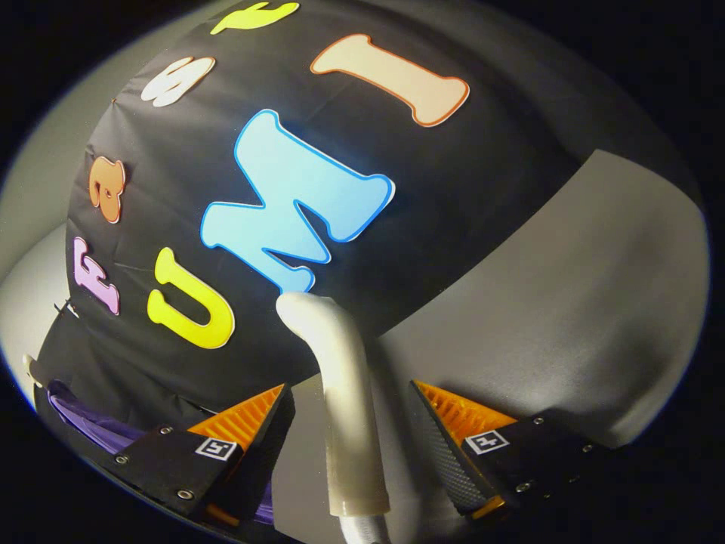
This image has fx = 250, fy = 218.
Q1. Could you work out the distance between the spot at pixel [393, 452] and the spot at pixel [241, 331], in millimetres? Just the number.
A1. 533

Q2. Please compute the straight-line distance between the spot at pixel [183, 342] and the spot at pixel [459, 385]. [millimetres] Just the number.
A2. 781

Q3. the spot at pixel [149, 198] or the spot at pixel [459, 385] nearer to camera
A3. spot at pixel [459, 385]

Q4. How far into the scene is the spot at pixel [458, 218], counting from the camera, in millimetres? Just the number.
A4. 413

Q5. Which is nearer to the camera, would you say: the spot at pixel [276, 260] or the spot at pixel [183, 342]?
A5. spot at pixel [276, 260]

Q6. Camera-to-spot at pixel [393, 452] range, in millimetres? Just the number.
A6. 141

